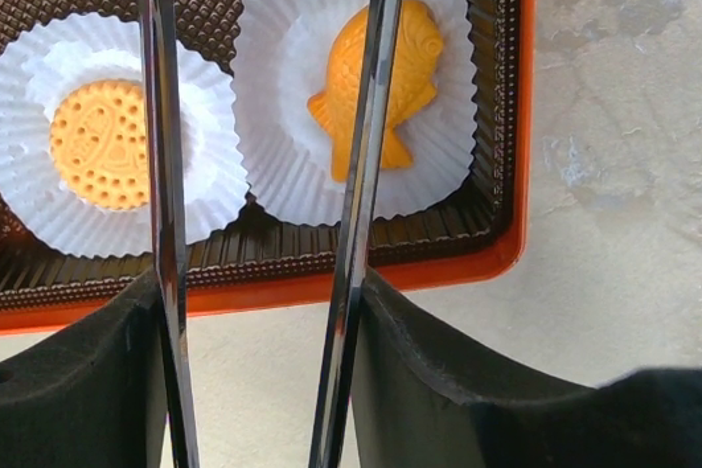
Does dragging the round orange cookie @ 105,144 leftward take it away from the middle of the image?
Yes.
Is the fish-shaped orange cookie @ 410,76's center x pixel coordinate less than the round orange cookie @ 105,144's?
No.
